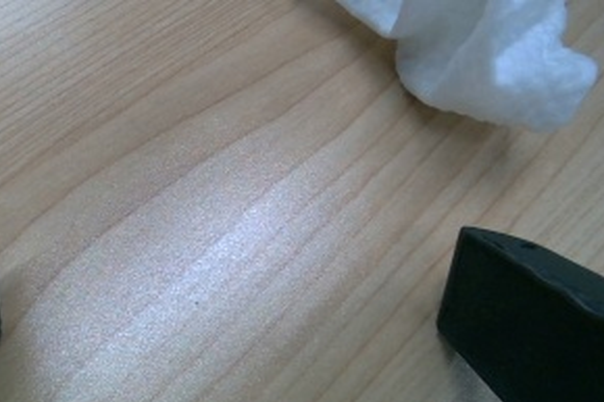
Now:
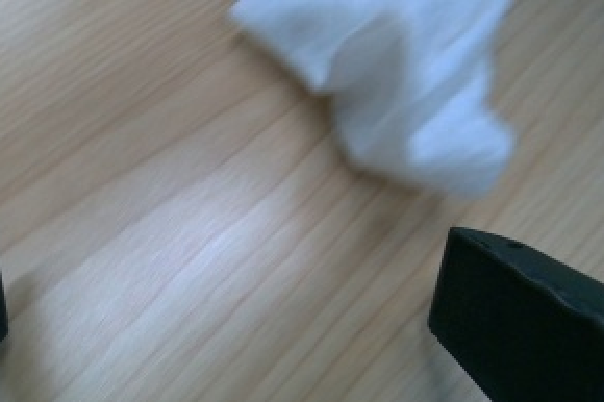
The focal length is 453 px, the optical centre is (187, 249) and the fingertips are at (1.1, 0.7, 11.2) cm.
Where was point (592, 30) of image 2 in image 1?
out of view
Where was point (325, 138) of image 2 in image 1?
[389, 88]
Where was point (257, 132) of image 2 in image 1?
[324, 79]
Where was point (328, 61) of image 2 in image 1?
[398, 6]
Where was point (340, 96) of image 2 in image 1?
[409, 42]
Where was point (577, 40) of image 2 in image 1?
out of view
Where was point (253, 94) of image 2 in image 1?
[319, 46]
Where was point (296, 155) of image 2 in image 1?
[361, 103]
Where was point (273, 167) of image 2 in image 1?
[338, 114]
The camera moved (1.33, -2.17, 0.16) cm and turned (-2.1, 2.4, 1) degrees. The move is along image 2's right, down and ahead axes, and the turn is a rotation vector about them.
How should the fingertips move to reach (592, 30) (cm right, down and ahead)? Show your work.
In image 1: out of view, so can't triangulate
Estimated depth: about 14.3 cm
Right of the camera = (x - centre x) * depth / focal length = (592 - 187) * 14.3 / 453 = 12.8 cm
Down from the camera = (y - centre y) * depth / focal length = (30 - 249) * 14.3 / 453 = -6.9 cm
From the fingertips = (right, down, depth) - fingertips = (12.8, -6.9, 14.3) - (1.1, 0.7, 11.2) = (11.7, -7.6, 3.1) cm
Would the fingertips close on that exact spot? no
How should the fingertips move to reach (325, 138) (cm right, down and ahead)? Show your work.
In image 1: (389, 88)
Lens distortion: small
Corrected for the turn = (389, 88) rotated by (2.1, -2.4, -1) degrees = (366, 69)
Parallax in y = 69 - 138 = -69 px
Pixels from centre = 69 - 249 = -180 px
Depth = (focal length * move down - pixels from centre * move ahead) / parallax = (453 * (-2.17) - (-180) * 0.16) / (-69) = (-983.01 - (-28.8)) / (-69) = -954.21 / (-69) = 13.8 cm
Right of the camera = (x - centre x) * depth / focal length = (325 - 187) * 13.8 / 453 = 4.2 cm
Down from the camera = (y - centre y) * depth / focal length = (138 - 249) * 13.8 / 453 = -3.4 cm
From the fingertips = (right, down, depth) - fingertips = (4.2, -3.4, 13.8) - (1.1, 0.7, 11.2) = (3.1, -4.1, 2.6) cm
Would the fingertips close on that exact spot? no
